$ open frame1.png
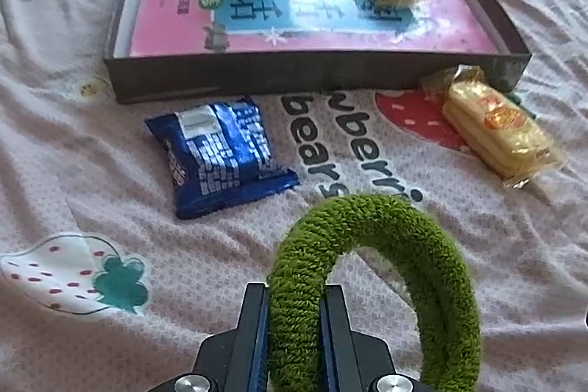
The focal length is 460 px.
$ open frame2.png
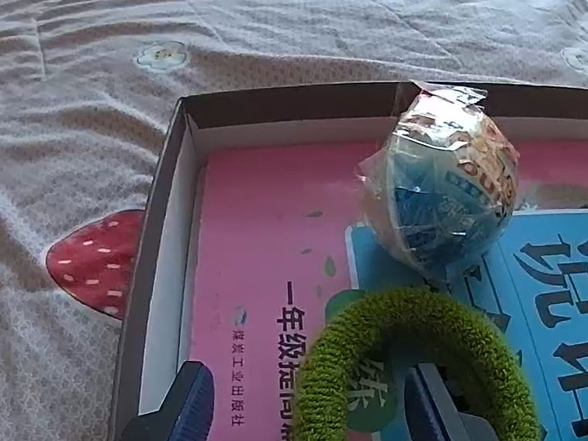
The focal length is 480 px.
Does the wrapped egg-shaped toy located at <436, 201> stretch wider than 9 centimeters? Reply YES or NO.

NO

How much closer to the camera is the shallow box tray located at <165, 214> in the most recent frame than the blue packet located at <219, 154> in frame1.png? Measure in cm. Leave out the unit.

7.4

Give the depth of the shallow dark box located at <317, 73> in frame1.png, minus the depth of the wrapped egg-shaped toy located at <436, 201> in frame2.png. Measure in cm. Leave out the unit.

15.3

